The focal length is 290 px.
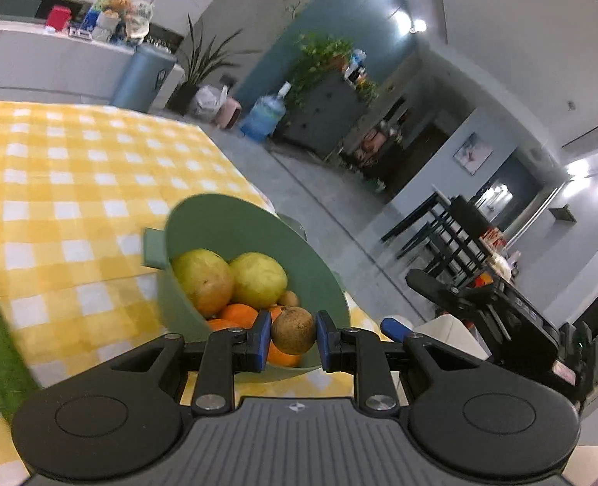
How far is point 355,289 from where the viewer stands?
5.202 feet

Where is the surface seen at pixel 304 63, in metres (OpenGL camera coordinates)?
(0.058, 1.666, -2.324)

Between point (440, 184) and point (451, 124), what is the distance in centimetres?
150.8

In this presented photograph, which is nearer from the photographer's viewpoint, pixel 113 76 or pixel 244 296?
pixel 244 296

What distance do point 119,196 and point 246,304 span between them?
0.20 meters

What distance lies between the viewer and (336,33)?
2290 mm

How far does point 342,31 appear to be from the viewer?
2.31 meters

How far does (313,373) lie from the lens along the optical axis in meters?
0.30

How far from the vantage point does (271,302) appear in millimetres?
286

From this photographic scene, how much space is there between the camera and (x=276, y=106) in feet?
7.37

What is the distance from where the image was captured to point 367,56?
286.8cm

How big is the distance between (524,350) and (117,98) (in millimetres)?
1743

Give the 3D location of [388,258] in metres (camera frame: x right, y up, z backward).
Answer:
(0.782, -0.134, -2.464)

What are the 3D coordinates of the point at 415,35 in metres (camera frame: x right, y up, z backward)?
(1.609, 2.872, -3.008)

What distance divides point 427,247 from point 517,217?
167.5 cm

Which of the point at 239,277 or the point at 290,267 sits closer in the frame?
the point at 239,277

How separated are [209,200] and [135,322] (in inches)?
5.30

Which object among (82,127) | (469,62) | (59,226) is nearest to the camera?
(59,226)

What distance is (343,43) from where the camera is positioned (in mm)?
2270

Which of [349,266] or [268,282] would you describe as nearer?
[268,282]

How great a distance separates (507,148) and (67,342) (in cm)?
487.7

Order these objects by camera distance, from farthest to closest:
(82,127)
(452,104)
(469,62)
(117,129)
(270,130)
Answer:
(452,104) → (469,62) → (270,130) → (117,129) → (82,127)

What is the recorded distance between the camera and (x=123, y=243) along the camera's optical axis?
253mm
